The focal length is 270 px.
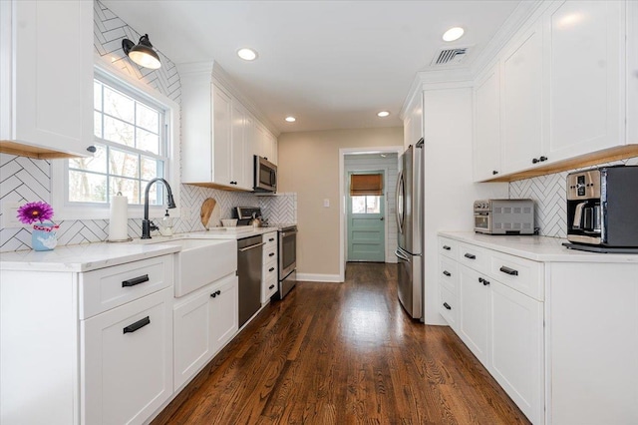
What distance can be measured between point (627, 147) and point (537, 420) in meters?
1.30

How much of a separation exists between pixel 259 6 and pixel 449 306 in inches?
108

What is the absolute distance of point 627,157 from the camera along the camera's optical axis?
1405 mm

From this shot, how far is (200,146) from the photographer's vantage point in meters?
2.50

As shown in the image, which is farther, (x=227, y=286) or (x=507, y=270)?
(x=227, y=286)

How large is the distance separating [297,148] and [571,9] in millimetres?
3449

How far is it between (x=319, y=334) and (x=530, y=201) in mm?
2052

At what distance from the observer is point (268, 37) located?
2.06 meters

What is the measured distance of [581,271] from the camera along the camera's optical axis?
117 centimetres

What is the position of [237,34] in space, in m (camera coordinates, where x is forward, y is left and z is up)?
(2.02, 0.61, 1.35)

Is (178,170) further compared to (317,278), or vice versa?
(317,278)

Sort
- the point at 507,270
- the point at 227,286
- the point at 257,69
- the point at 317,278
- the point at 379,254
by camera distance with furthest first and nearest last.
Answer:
1. the point at 379,254
2. the point at 317,278
3. the point at 257,69
4. the point at 227,286
5. the point at 507,270

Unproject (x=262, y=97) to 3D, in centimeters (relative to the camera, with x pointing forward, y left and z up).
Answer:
(316, 66, 136)

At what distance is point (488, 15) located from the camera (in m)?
1.83

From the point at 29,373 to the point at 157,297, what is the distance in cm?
48

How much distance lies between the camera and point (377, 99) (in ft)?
10.5

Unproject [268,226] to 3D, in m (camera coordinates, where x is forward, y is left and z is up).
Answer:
(3.76, 0.71, -0.20)

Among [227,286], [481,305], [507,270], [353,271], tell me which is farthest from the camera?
[353,271]

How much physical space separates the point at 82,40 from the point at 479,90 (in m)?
2.86

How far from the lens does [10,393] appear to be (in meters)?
1.04

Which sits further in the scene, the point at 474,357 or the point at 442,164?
the point at 442,164

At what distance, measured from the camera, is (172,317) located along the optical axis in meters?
1.49

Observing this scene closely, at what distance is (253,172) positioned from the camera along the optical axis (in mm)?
3453
